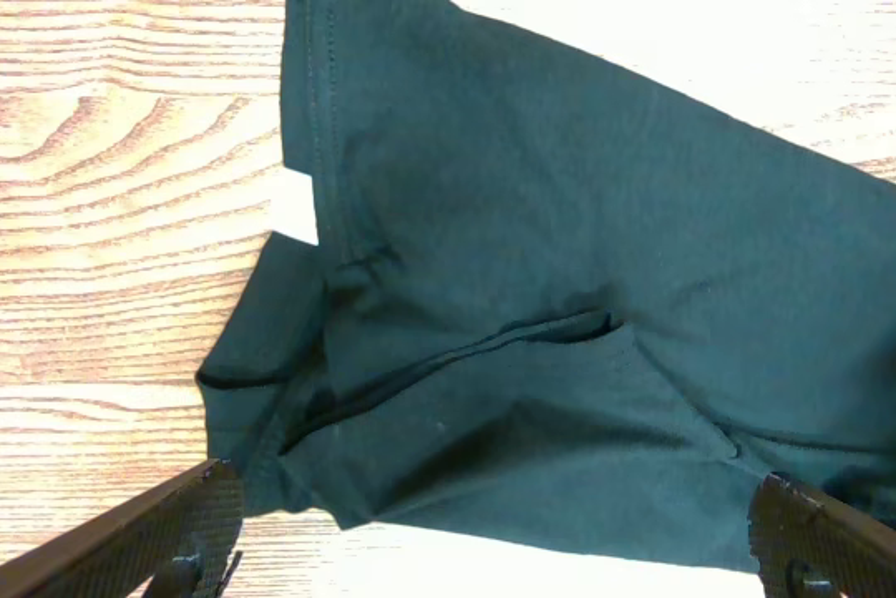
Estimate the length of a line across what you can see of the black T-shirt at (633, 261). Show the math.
Actual size ≈ 21.8 cm
Edge pixels: (601, 553), (654, 84)
Apparent size = √((654 - 601)² + (553 - 84)²) = 472 px
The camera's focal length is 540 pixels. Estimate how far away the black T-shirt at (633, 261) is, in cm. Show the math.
Distance = focal length · actual size / apparent size = 540 · 21.8 / 472 = 24.9 cm
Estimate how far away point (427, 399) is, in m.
0.240
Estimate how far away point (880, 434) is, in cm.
25.8
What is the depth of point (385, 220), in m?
0.227
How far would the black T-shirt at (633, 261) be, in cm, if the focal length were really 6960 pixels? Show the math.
Distance = focal length · actual size / apparent size = 6960 · 21.8 / 472 = 321.5 cm
